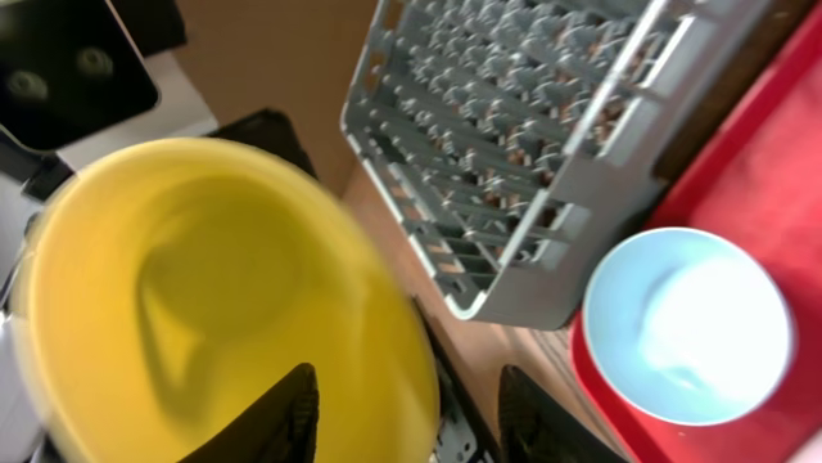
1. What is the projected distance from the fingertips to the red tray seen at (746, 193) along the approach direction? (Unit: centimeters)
19 cm
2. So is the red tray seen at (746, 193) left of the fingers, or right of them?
right
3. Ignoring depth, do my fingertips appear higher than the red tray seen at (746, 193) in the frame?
no
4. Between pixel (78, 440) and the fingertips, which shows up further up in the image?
the fingertips
